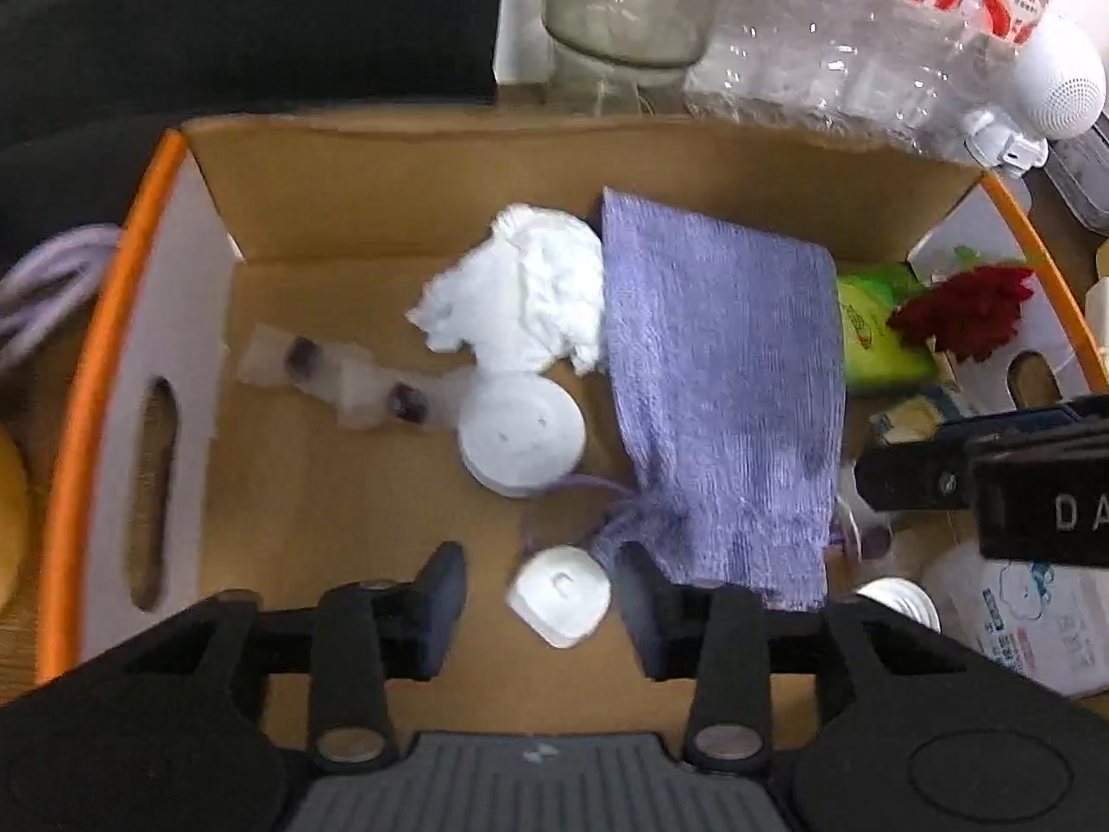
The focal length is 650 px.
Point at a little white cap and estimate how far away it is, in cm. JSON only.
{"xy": [561, 595], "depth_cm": 18.0}
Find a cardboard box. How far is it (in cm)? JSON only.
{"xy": [114, 371], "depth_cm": 13.7}
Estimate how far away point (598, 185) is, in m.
0.22
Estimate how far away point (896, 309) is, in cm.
22.8
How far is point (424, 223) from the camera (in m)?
0.22
